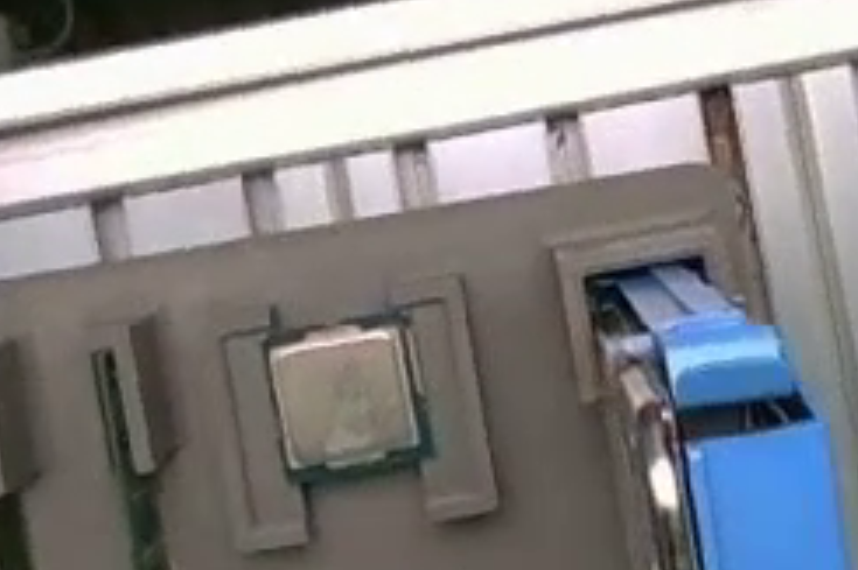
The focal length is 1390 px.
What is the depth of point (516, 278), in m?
0.347
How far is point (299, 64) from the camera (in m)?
0.356
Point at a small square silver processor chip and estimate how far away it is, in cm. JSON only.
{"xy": [348, 407], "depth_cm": 33.6}
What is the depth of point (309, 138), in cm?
35.7
